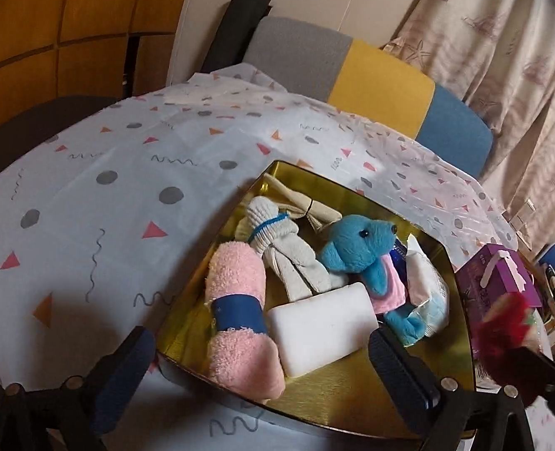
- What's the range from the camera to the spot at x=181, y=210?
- 279 millimetres.
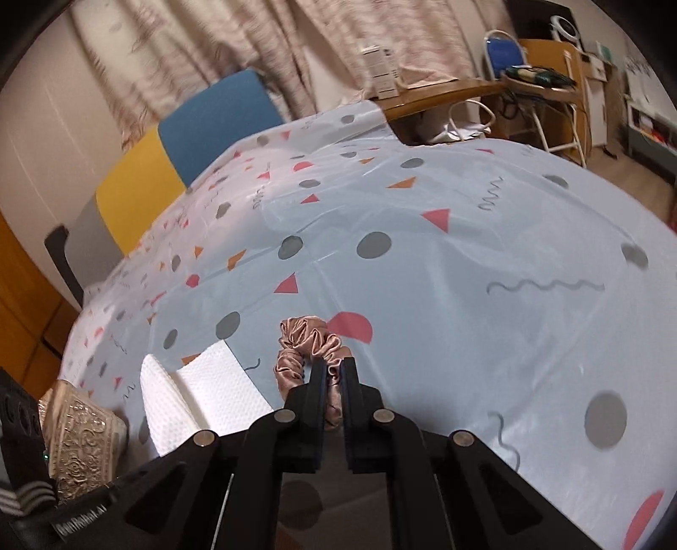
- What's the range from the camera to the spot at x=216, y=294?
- 276 millimetres.
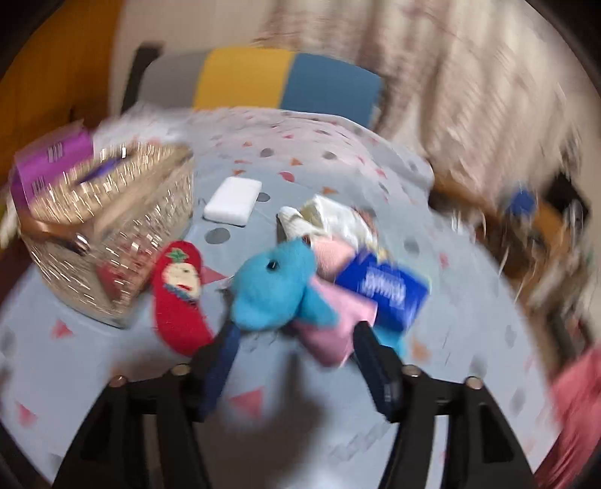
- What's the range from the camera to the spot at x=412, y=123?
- 861 millimetres.
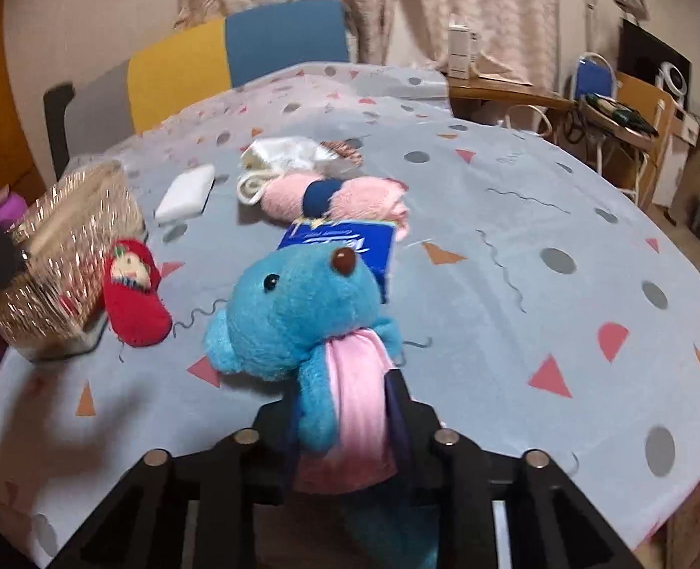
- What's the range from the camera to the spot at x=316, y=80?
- 617 millimetres.
